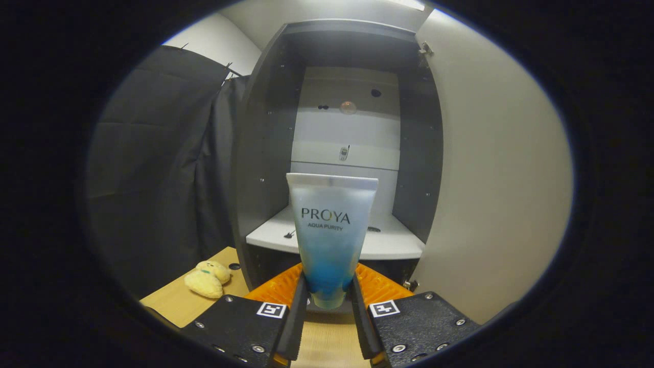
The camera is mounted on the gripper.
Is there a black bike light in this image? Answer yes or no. no
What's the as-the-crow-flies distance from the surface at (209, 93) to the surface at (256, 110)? 998 millimetres
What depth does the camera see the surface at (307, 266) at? 100 millimetres
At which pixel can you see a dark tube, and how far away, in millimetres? I don't see a dark tube.
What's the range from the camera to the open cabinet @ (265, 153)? 329 millimetres
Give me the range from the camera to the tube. 86 millimetres
